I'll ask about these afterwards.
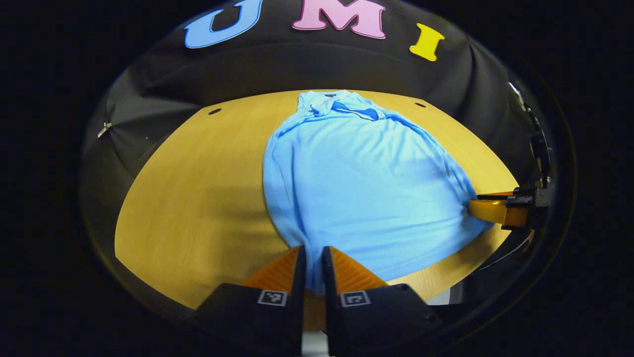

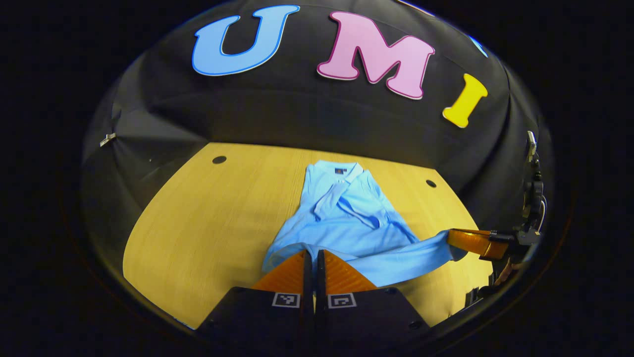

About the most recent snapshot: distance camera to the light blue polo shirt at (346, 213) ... 362 mm
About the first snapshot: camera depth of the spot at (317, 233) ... 154 mm
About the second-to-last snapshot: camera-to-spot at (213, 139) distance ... 290 mm
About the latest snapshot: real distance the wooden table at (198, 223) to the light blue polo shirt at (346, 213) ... 349 mm
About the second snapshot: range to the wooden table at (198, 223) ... 272 mm
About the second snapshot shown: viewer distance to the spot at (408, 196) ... 457 mm
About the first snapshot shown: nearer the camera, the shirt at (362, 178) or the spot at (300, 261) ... the spot at (300, 261)
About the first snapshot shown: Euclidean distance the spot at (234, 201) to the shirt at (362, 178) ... 169 mm
